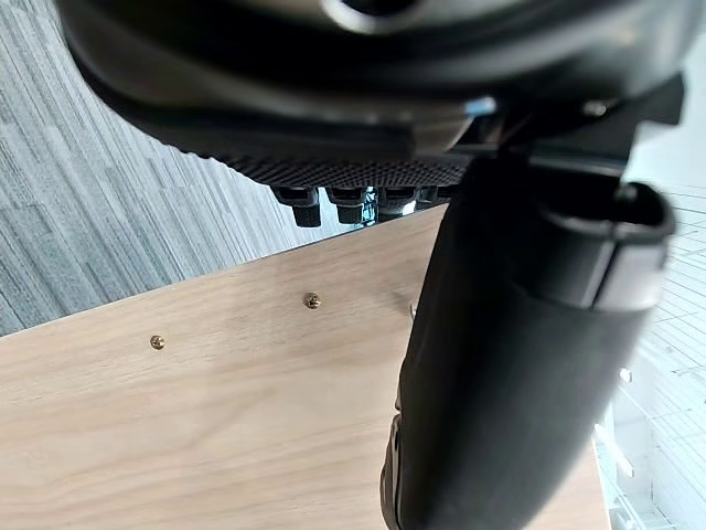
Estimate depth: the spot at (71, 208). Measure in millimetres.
Around 791 mm.
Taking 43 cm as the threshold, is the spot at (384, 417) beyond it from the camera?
No
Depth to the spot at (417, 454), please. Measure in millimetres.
64 mm or so.
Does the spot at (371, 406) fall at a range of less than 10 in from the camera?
Yes
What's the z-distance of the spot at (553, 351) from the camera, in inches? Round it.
The spot at (553, 351) sits about 2 in away.
